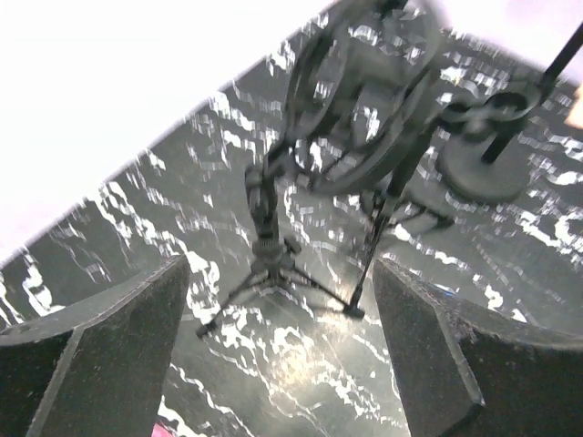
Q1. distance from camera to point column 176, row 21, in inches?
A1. 17.2 in

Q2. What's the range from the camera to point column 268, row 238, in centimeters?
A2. 26.6 cm

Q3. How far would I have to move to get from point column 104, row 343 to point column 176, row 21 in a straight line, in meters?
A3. 0.457 m

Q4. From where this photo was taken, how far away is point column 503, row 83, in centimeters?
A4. 54.4 cm

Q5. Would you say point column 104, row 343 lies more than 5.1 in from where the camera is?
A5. no

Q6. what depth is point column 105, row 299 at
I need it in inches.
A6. 3.7 in

